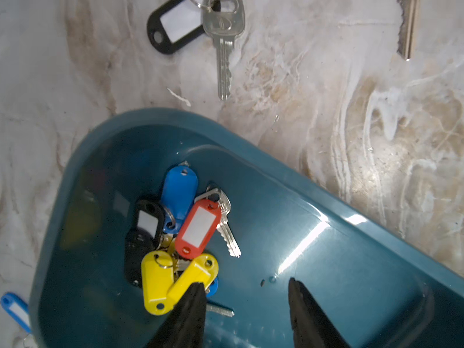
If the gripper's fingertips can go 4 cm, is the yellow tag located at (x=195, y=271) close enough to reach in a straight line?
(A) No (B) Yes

(A) No

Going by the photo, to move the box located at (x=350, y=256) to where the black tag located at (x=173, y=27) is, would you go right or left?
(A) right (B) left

(B) left

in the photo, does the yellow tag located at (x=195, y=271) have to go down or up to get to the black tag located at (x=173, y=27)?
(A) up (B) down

(A) up

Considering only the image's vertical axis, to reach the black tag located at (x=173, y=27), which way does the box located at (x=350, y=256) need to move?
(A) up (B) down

(A) up

